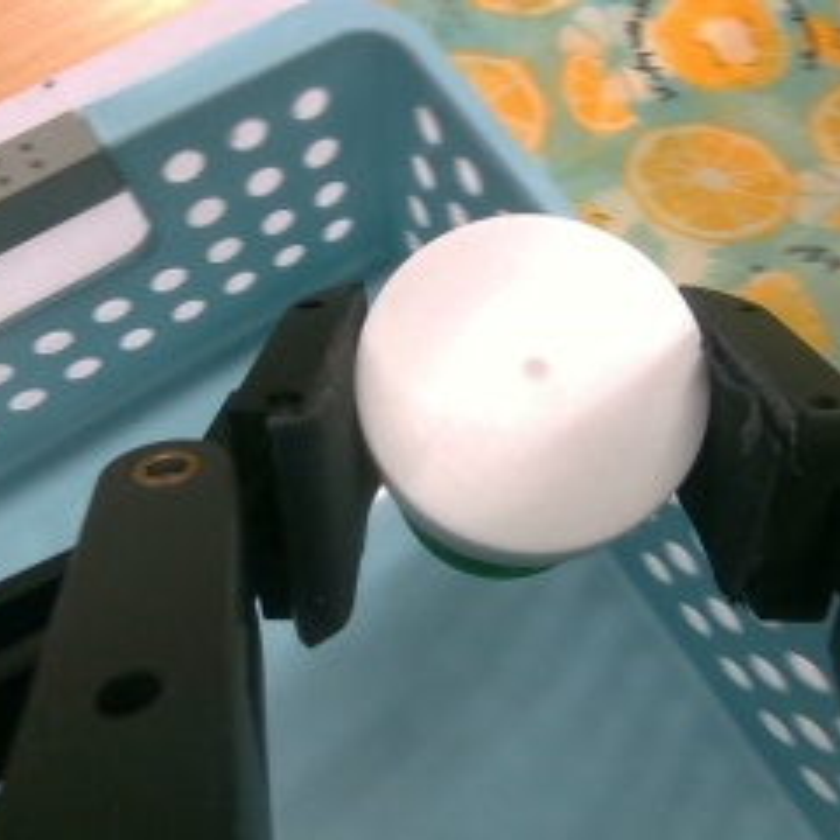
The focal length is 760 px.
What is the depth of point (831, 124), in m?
0.248
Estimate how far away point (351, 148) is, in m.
0.178
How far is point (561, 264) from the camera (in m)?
0.089
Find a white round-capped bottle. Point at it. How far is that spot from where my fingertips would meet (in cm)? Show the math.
Where the fingertips would meet: pixel (502, 387), depth ~ 10.8 cm
White round-capped bottle: pixel (530, 411), depth ~ 8.0 cm
Ahead = object depth - fingertip depth = 8.0 - 10.8 = -2.8 cm
Right of the fingertips ~ 0.2 cm
Down from the fingertips ~ 0.4 cm
Straight-line distance = sqrt(ahead**2 + right**2 + down**2) = sqrt((-2.8)**2 + 0.2**2 + 0.4**2) = 2.8 cm
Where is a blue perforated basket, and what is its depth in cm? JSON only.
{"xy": [253, 194], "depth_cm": 17.2}
